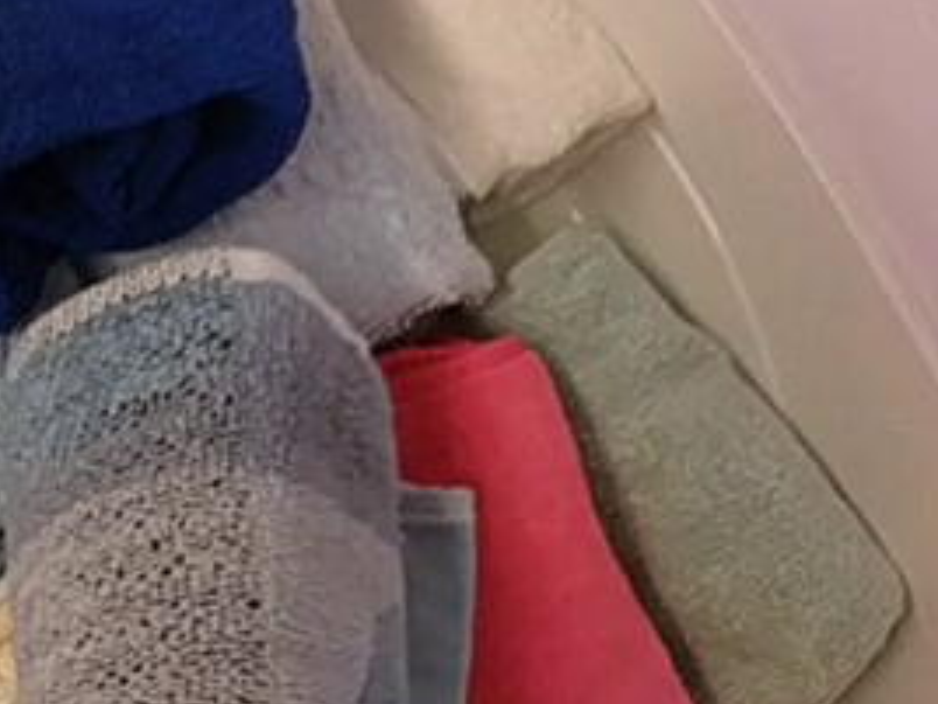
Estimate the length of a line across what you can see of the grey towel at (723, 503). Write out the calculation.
Actual span ~ 13.0 cm
Edge pixels: (576, 228), (829, 700)
Apparent span = sqrt((829 - 576)**2 + (700 - 228)**2) = 536 px
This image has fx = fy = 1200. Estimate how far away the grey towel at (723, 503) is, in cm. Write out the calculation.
Depth = focal length * actual span / apparent span = 1200 * 13.0 / 536 = 29.1 cm
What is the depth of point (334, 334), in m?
0.179
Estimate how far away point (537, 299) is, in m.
0.273
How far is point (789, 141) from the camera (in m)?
0.311
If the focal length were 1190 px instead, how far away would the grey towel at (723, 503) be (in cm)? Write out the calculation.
Depth = focal length * actual span / apparent span = 1190 * 13.0 / 536 = 28.9 cm
